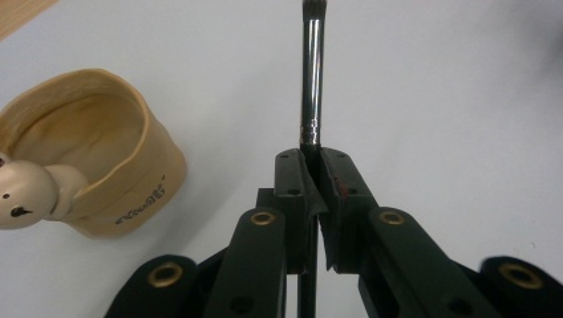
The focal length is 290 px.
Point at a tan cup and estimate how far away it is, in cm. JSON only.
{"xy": [81, 123], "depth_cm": 17.9}
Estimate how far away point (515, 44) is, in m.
0.271
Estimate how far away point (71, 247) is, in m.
0.193
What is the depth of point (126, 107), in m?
0.174
